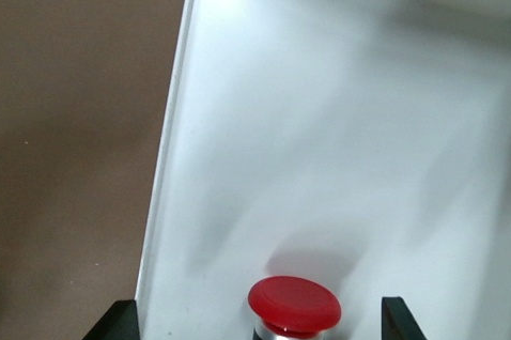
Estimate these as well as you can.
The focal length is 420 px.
What is the distance that the fingertips are from the button seen at (294, 304)? 0.6 inches
